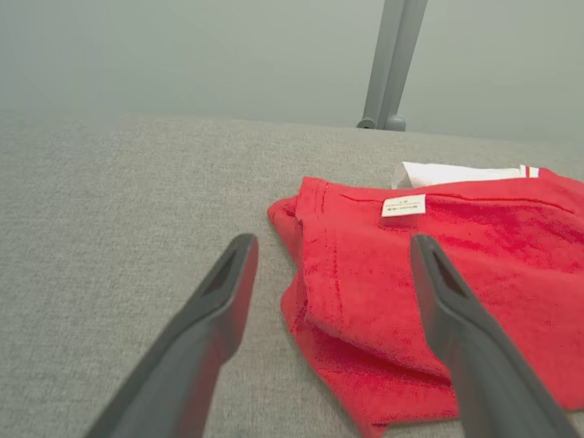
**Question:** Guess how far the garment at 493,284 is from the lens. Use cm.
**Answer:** The camera is 20.2cm from the garment at 493,284.

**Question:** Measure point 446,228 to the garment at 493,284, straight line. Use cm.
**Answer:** I get 5.0cm.

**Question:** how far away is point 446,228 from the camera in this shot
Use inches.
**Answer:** Close to 9.4in.

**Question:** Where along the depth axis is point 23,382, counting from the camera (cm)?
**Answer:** The camera is 17.5cm from point 23,382.

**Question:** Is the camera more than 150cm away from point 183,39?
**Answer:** no

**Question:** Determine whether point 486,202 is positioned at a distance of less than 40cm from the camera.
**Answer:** yes

